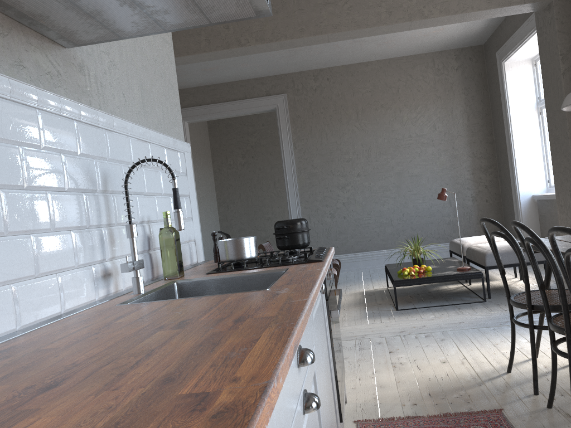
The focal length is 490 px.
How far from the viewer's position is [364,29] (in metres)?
4.88

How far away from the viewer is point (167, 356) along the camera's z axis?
0.83 meters

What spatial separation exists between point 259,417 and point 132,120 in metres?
1.86

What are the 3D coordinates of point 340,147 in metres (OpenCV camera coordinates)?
(0.54, -1.06, 7.92)

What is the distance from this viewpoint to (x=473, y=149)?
304 inches

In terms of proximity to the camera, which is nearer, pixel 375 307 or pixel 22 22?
pixel 22 22

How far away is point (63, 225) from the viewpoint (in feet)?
4.84

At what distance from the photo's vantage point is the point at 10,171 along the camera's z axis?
127cm

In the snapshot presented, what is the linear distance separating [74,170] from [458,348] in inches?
109

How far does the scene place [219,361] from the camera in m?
0.77

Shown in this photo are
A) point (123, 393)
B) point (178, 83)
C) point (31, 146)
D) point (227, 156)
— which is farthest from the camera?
point (227, 156)

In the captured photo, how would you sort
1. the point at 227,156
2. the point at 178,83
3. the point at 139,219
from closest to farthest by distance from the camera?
the point at 139,219, the point at 178,83, the point at 227,156

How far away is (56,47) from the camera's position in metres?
1.62

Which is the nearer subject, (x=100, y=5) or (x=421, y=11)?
(x=100, y=5)

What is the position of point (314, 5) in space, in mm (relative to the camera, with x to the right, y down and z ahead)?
(73, -2063, 4891)

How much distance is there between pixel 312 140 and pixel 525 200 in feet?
10.8

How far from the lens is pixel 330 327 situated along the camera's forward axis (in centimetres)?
200

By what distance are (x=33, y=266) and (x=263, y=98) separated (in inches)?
275

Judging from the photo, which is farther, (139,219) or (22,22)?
(139,219)

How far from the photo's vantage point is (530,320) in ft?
8.35

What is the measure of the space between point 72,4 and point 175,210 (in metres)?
0.68

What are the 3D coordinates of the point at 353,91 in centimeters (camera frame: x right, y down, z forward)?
(75, -195, 788)

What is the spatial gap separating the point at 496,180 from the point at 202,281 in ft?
22.1
